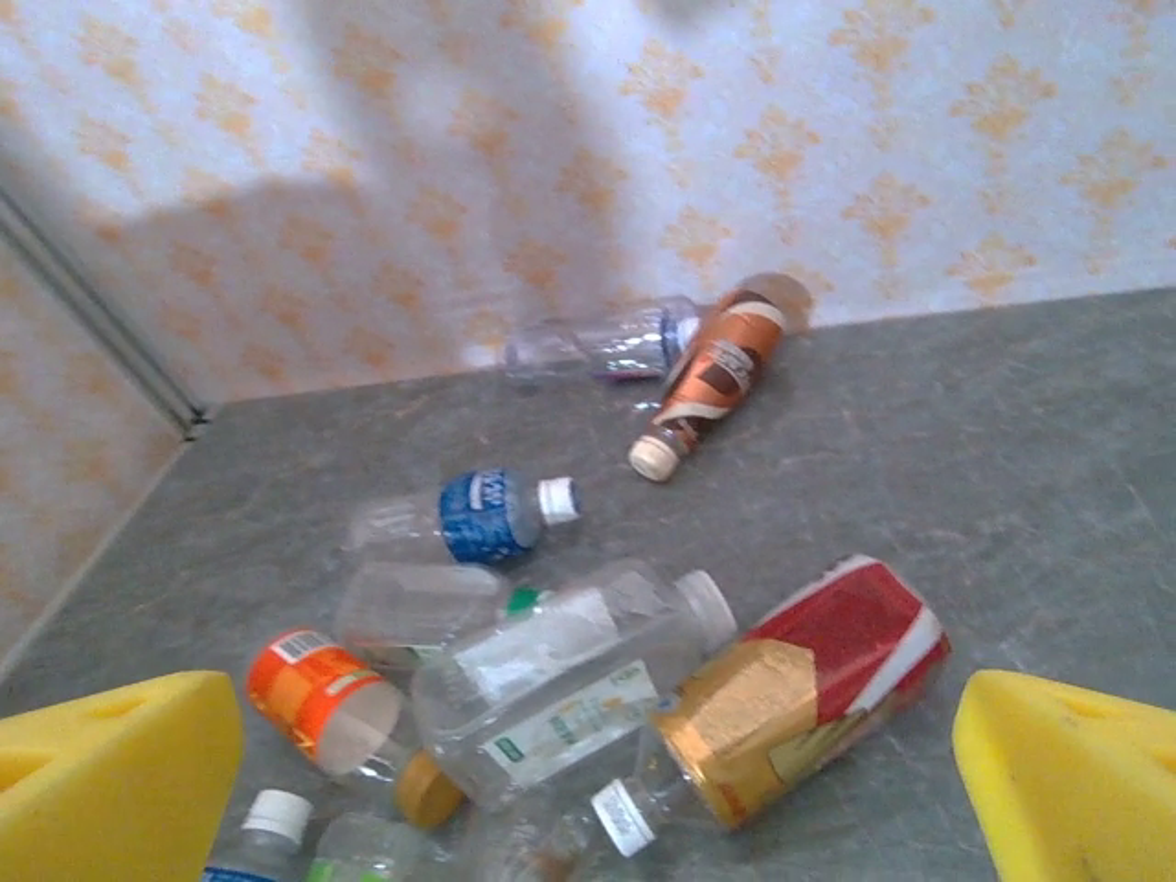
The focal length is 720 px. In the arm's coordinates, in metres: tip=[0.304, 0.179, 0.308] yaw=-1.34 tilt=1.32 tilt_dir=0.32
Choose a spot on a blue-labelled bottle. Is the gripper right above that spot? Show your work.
Blue-labelled bottle: pixel (484, 519)
Where the gripper would land: below the picture
Gap right in the picture ≈ -0.155 m
Gap up in the picture ≈ 0.278 m
Picture right, in the arm's axes = (cos(yaw), sin(yaw)) = (cos(-1.34), sin(-1.34)) = (0.229, -0.973)
Picture up, in the arm's axes = (-sin(yaw), cos(yaw)) = (0.973, 0.229)
Move = gap right × picture right + gap up × picture up = -0.155 × (0.229, -0.973) + 0.278 × (0.973, 0.229) = (0.235, 0.214) m
Goal = tip + move = (0.304, 0.179) + (0.235, 0.214) = (0.539, 0.393) m
Length of the move = √(0.235² + 0.214²) = 0.318 m
Lined up (within 0.02 m)? 0.318 ≥ 0.02, so no
